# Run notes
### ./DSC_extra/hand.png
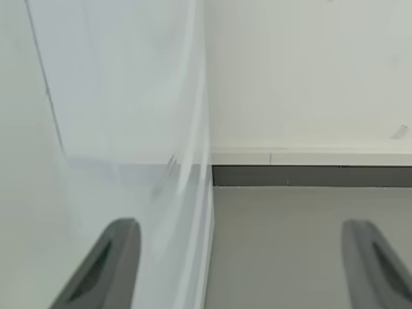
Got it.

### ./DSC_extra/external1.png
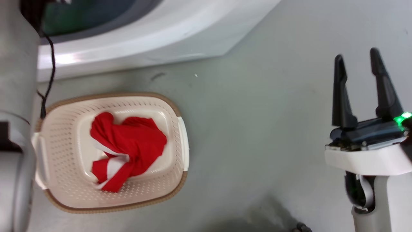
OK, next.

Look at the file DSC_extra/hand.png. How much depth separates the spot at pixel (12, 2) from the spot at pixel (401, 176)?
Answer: 71.0 centimeters
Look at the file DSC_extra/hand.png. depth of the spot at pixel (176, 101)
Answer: 46.0 centimeters
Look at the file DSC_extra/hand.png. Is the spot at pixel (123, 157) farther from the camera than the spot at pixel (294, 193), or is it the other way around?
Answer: the spot at pixel (294, 193)
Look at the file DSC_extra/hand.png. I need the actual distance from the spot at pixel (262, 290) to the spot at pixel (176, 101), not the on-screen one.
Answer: 35.4 centimeters
